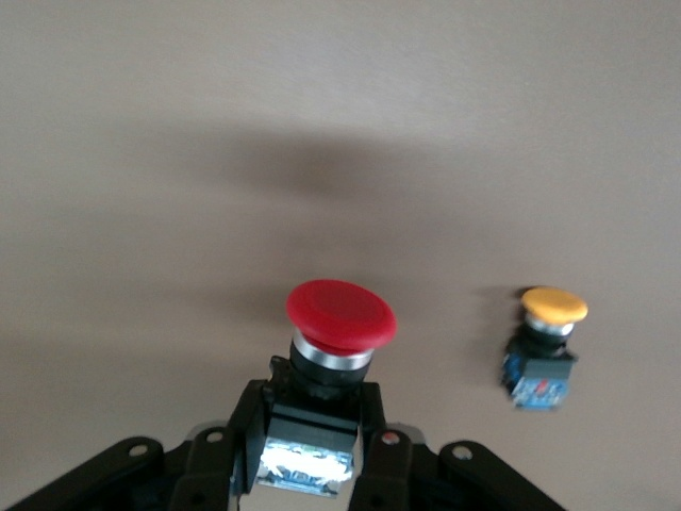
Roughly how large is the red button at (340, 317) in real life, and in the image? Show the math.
Real size ≈ 3.7 cm
Edge pixels: (289, 317), (394, 317)
Size in the image = 394 - 289 = 105 px
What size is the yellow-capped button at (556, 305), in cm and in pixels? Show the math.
Real size ≈ 3.9 cm
Edge pixels: (524, 305), (586, 305)
Size in the image = 586 - 524 = 62 px
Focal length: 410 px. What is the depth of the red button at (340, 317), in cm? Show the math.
Distance from the camera = focal length * real size / size in the image = 410 * 3.7 / 105 = 14.4 cm
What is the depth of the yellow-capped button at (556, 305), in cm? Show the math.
Distance from the camera = focal length * real size / size in the image = 410 * 3.9 / 62 = 25.8 cm
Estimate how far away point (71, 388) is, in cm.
30.5
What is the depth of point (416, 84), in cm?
24.4
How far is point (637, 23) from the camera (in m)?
0.23
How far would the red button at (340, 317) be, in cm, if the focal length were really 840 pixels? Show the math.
Distance from the camera = focal length * real size / size in the image = 840 * 3.7 / 105 = 29.6 cm
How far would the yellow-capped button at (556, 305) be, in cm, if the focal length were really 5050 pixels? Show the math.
Distance from the camera = focal length * real size / size in the image = 5050 * 3.9 / 62 = 317.7 cm
